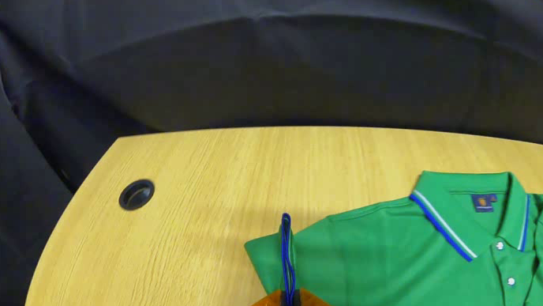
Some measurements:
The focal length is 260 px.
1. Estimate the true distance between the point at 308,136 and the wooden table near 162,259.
25.2 centimeters
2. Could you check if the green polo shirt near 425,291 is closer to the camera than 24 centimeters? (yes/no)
yes
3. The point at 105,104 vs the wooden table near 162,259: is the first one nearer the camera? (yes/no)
no
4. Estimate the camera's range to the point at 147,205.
27.0 centimeters
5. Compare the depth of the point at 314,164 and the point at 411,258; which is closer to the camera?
the point at 411,258
